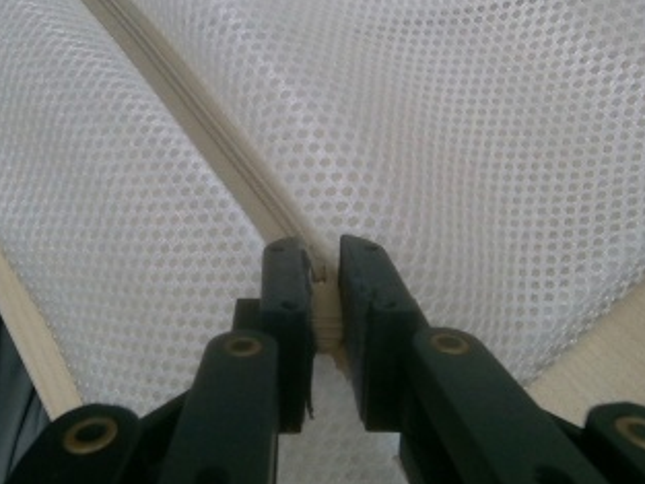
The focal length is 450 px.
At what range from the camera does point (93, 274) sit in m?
0.114

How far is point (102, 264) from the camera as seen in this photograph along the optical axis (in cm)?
11.3

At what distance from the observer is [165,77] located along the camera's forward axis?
146 millimetres

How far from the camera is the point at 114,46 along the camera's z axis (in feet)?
0.505

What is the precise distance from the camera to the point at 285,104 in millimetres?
122

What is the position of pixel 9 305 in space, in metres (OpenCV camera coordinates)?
(-0.121, 0.025, 0.162)

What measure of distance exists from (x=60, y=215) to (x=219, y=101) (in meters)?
0.059

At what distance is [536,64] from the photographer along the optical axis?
172 mm

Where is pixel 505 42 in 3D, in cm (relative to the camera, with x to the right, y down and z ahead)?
(6.8, -7.5, 17.5)

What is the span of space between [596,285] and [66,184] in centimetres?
15.8

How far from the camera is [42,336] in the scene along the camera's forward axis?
15.7 cm

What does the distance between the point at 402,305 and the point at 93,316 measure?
3.22 inches

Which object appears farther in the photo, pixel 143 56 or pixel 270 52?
pixel 143 56

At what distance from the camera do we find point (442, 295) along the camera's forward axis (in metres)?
0.119

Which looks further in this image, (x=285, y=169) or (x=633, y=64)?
(x=633, y=64)

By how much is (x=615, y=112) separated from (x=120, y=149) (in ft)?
0.528

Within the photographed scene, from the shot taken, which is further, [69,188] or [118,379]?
[69,188]
